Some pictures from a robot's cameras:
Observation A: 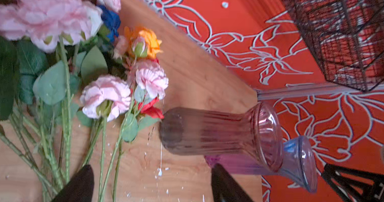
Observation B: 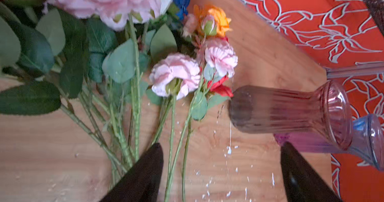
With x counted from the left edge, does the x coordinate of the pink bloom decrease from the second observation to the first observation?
Yes.
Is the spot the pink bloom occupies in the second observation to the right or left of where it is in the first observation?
Right.
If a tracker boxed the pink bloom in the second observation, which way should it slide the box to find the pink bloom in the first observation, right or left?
Left.
